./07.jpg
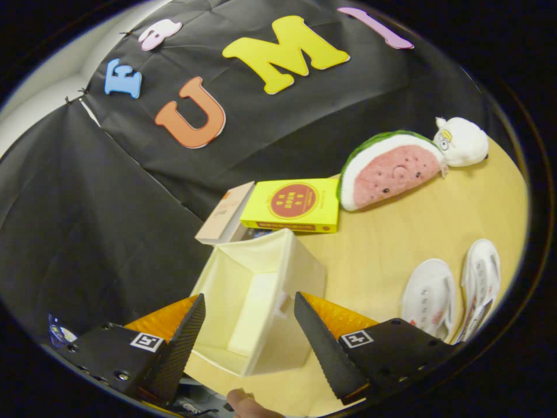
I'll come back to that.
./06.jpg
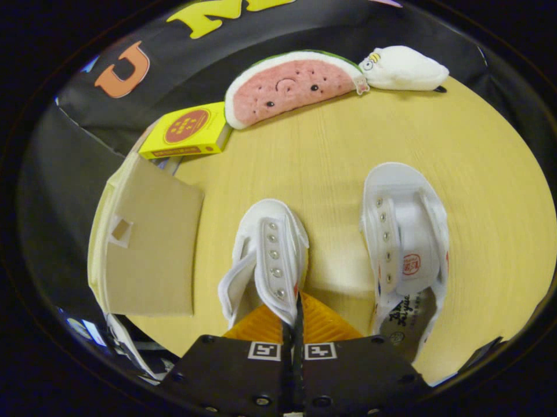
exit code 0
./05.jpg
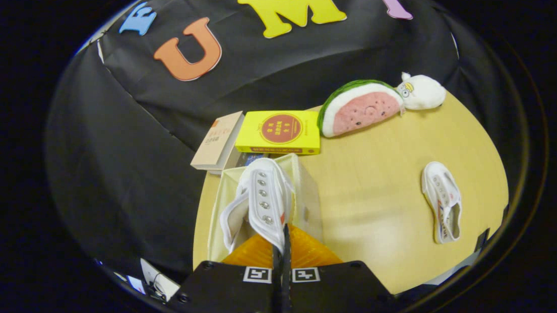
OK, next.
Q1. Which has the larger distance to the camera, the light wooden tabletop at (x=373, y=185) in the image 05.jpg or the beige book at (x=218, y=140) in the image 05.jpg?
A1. The beige book.

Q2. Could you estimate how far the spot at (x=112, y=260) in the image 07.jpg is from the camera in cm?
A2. ~65.0 centimeters.

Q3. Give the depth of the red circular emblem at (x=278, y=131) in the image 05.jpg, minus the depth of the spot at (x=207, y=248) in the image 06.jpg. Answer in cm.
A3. 21.5 centimeters.

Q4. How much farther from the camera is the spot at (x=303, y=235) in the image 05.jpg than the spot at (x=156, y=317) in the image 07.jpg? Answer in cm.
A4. 3.6 centimeters.

